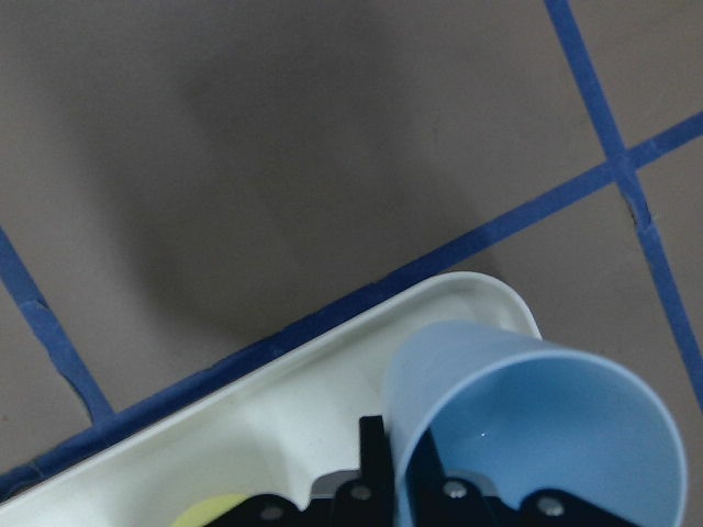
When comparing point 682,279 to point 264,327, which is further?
point 682,279

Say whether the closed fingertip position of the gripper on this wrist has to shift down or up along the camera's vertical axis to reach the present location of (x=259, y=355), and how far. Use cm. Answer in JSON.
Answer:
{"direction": "up", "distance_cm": 2.1}

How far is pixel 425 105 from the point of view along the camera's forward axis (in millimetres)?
207

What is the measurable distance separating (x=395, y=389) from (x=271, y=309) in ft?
0.198

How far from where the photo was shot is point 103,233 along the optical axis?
193 mm

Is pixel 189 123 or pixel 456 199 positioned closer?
pixel 189 123

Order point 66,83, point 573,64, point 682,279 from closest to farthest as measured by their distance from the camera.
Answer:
point 66,83, point 573,64, point 682,279

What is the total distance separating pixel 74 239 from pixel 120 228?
0.017 m

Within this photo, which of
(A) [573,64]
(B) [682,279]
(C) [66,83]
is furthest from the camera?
(B) [682,279]

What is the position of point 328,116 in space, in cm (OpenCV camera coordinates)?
(-1.0, -5.9, 20.1)

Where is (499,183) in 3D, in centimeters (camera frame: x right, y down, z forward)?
(6.1, -3.5, 21.6)

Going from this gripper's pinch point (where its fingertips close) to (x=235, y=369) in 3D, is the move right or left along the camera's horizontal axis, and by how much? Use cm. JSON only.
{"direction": "left", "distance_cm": 6.1}

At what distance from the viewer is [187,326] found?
0.664 feet

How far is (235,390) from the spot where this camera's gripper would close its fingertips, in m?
0.072

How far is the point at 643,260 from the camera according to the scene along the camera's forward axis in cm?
23.2

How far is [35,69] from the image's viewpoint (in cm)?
18.3

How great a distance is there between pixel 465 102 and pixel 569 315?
0.105 metres

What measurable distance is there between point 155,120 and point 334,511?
15.3cm

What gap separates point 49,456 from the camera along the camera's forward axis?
7.86 inches

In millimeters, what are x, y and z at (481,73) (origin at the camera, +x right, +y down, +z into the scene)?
(52, -79, 209)

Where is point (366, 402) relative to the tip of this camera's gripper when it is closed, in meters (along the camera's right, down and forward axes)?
(-0.008, 0.000, 0.054)

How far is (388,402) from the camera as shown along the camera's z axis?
184 mm

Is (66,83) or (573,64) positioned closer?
(66,83)

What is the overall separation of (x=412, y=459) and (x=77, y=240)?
146 mm

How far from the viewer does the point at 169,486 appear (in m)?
0.205

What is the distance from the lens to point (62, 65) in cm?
18.4

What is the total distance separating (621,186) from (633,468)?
0.121 m
